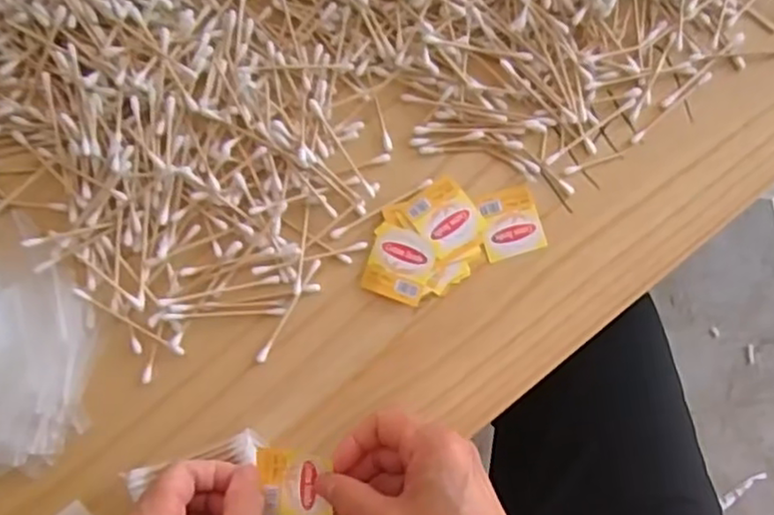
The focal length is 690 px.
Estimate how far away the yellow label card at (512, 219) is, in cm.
43.8
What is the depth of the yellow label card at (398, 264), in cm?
42.7
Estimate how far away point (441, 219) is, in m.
0.43
